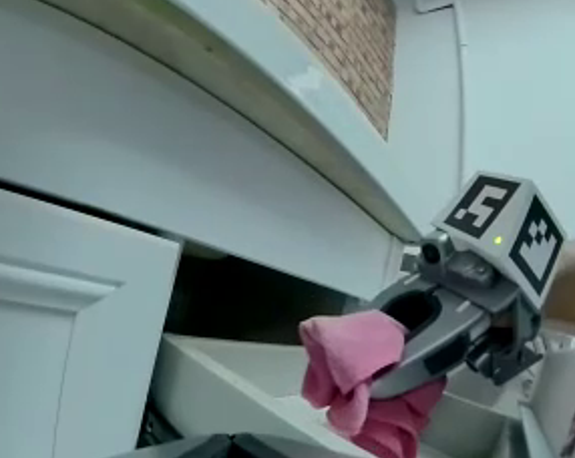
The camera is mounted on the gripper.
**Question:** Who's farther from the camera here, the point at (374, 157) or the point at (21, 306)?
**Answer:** the point at (374, 157)

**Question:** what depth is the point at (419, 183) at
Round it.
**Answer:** 136 cm

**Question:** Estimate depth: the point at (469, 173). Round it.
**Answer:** 123 cm

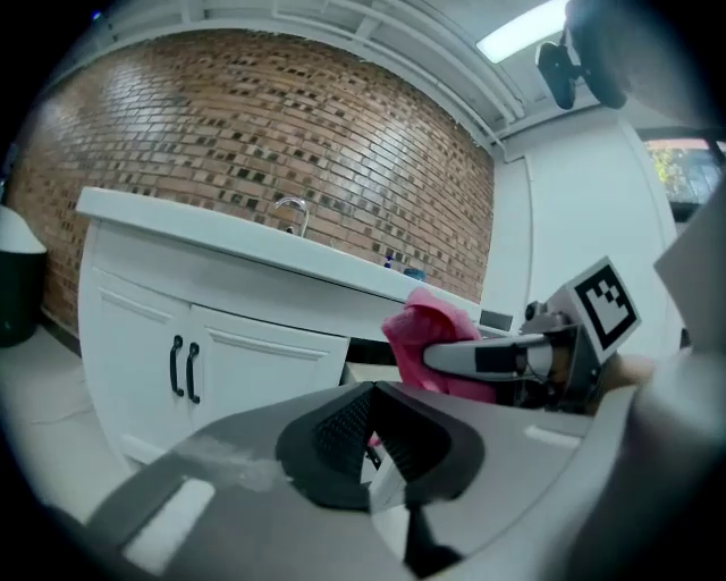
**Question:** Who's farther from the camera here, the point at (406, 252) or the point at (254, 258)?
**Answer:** the point at (406, 252)

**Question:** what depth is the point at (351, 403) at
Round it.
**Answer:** 8 cm

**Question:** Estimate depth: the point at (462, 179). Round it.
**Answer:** 105 cm

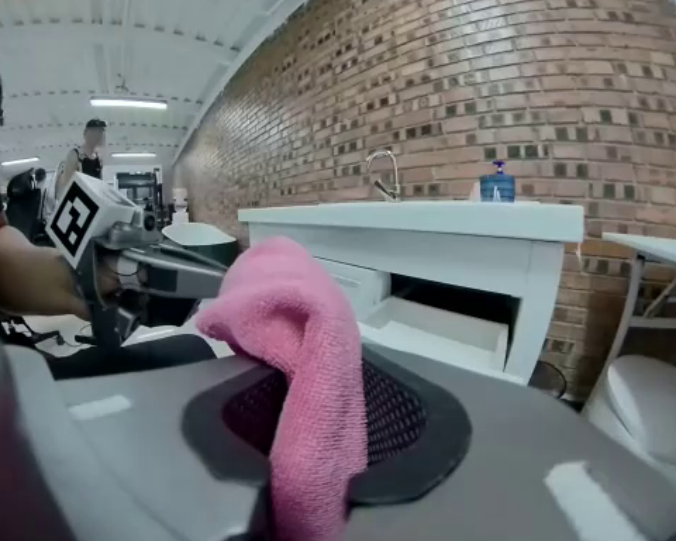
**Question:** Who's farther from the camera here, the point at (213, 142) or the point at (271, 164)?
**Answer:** the point at (213, 142)

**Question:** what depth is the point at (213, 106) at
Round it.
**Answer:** 227 cm

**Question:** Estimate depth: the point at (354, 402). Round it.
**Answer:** 8 cm

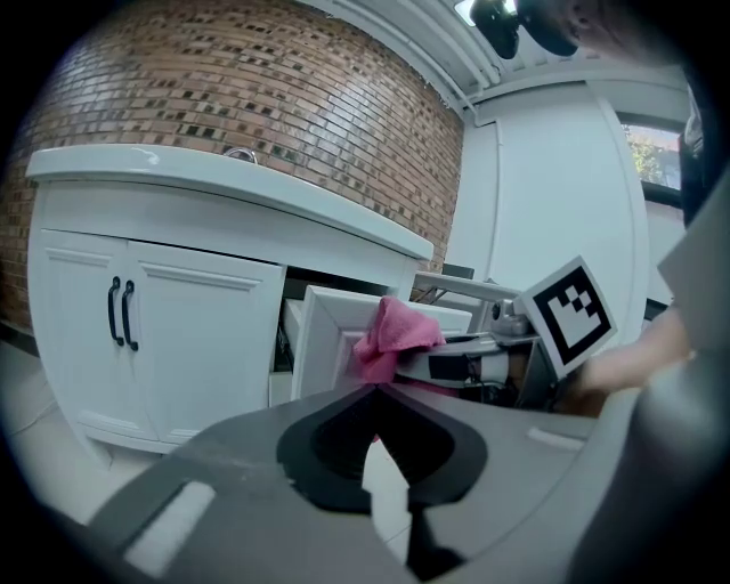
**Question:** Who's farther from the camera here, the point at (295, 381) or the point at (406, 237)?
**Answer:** the point at (406, 237)

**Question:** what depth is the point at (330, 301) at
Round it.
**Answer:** 13 cm

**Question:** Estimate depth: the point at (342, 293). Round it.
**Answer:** 14 cm

